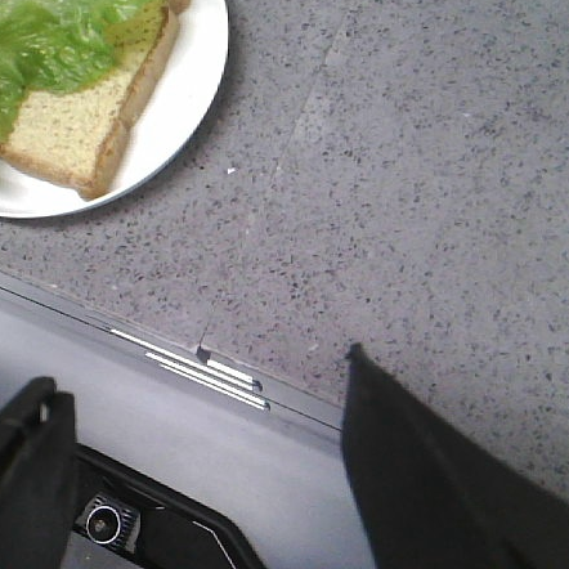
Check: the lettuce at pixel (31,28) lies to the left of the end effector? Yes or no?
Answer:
Yes.
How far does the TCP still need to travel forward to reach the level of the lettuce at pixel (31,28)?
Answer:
22.5 centimeters.
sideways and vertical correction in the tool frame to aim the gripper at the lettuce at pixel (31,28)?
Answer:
8.2 centimeters to the left; 6.1 centimeters up.
